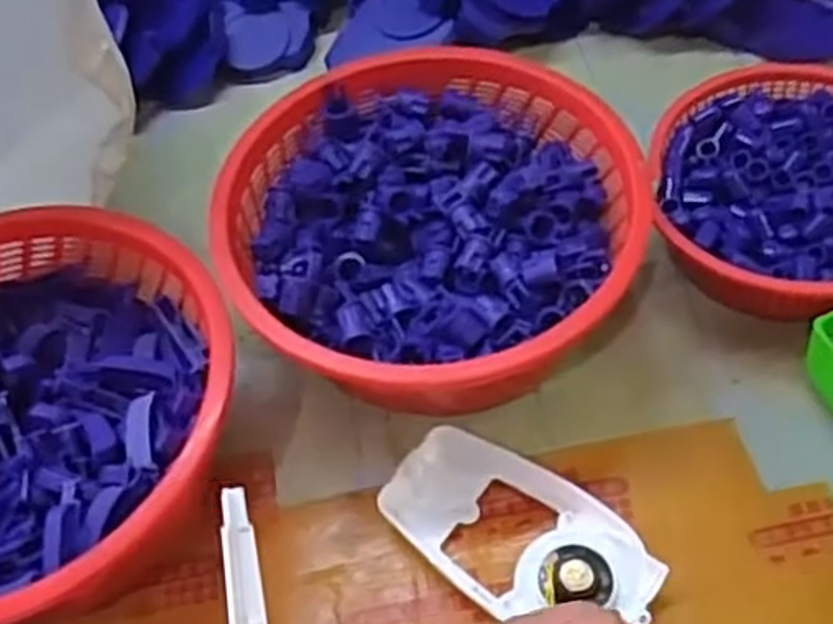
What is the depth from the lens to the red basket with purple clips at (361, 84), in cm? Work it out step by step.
Opposite edges: (207, 226), (652, 226)
True size across the line of sight: about 20.1 cm
Size in pixels = 652 - 207 = 445 px
Focal length: about 980 px
Distance = focal length * true size / size in pixels = 980 * 20.1 / 445 = 44.3 cm
